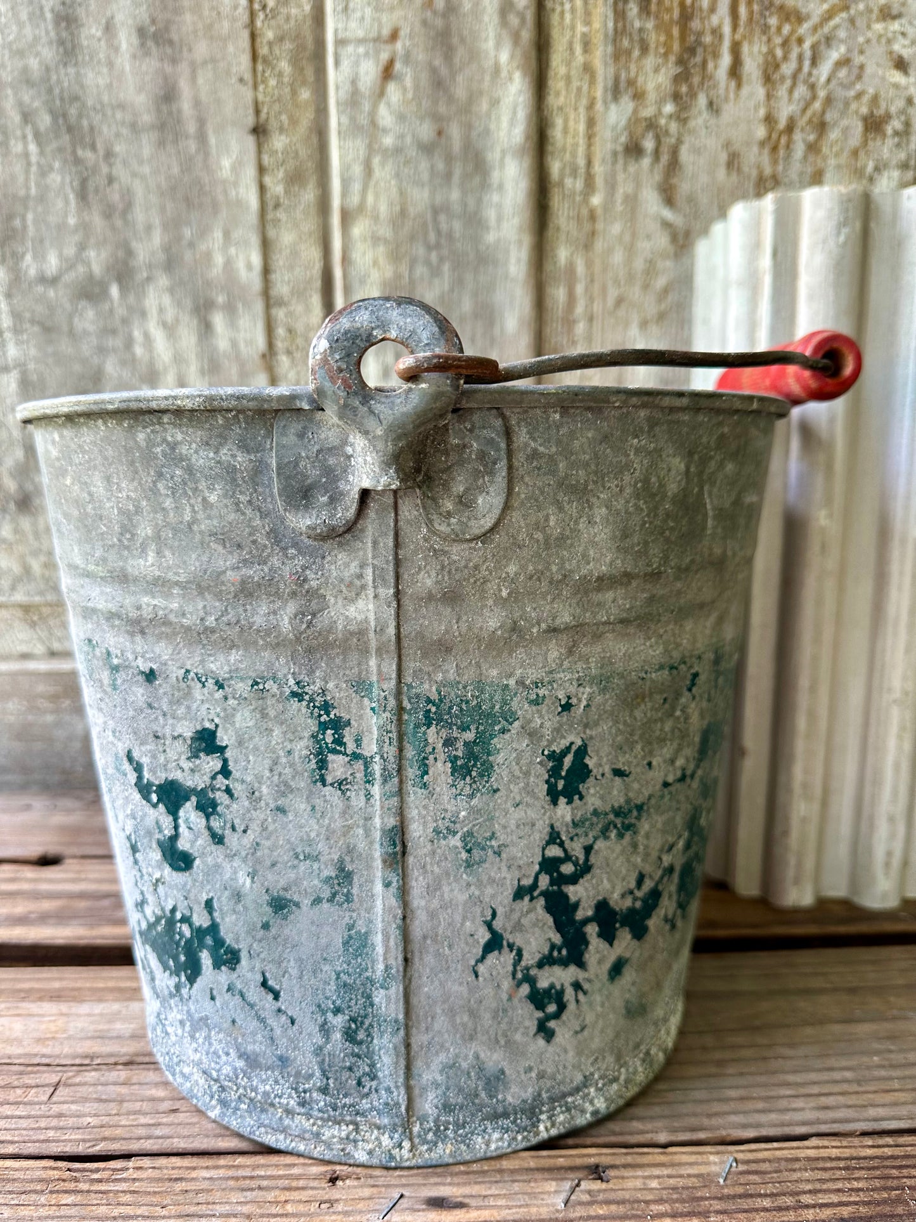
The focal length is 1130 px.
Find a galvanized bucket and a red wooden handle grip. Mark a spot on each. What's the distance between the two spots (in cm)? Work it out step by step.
Galvanized bucket: pixel (406, 732), depth: about 36.1 cm
Red wooden handle grip: pixel (800, 377), depth: about 43.3 cm
Difference in the image plane: about 19.6 cm
Depth difference = 43.3 - 36.1 = 7.2 cm
Distance = sqrt(difference in the image plane^2 + depth difference^2) = sqrt(19.6^2 + 7.2^2) = 20.9 cm
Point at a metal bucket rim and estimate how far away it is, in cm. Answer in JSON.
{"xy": [468, 396], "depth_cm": 33.2}
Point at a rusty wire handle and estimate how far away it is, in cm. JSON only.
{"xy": [599, 359], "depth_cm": 35.1}
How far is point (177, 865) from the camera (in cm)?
39.0
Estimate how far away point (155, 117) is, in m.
0.577
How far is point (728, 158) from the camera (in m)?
0.571
